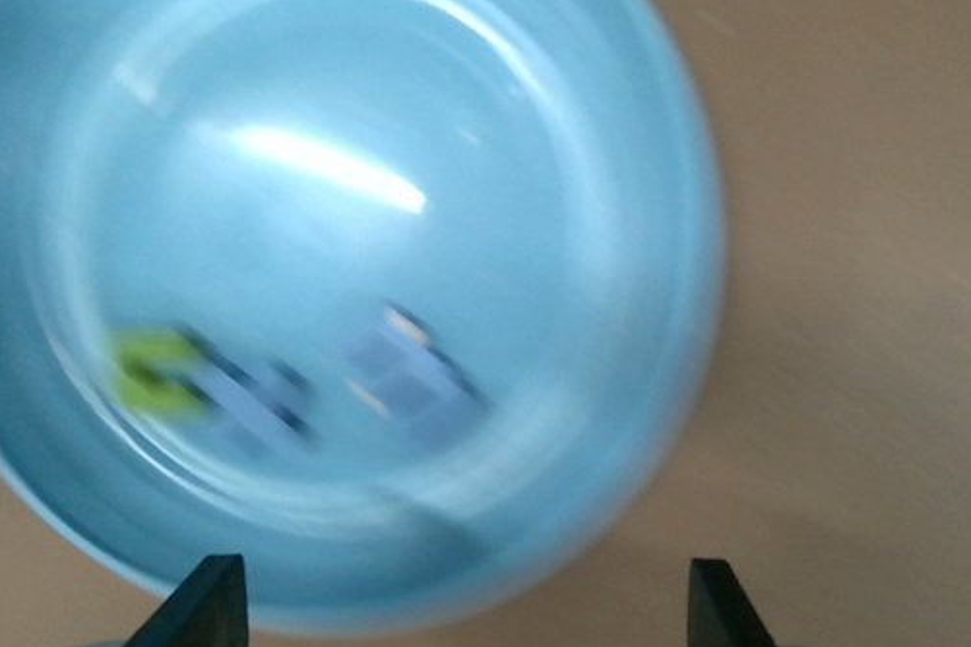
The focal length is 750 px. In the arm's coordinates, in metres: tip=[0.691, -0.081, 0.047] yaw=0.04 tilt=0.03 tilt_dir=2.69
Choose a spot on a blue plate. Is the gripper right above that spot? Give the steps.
Blue plate: at (663, 192)
Going straight down, the gripper lands at: (478, 546)
Offset right in the picture ≈ 0.048 m
Offset up in the picture ≈ 0.090 m
Picture right, in the arm's axes = (cos(yaw), sin(yaw)) = (cos(0.04), sin(0.04)) = (0.999, 0.040)
Picture up, in the arm's axes = (-sin(yaw), cos(yaw)) = (-0.040, 0.999)
Move = offset right × picture right + offset up × picture up = 0.048 × (0.999, 0.040) + 0.090 × (-0.040, 0.999) = (0.044, 0.092) m
New position = tip + move = (0.691, -0.081) + (0.044, 0.092) = (0.735, 0.011) m
Length of the move = √(0.044² + 0.092²) = 0.102 m
Lined up (within 0.02 m)? 0.102 ≥ 0.02, so no
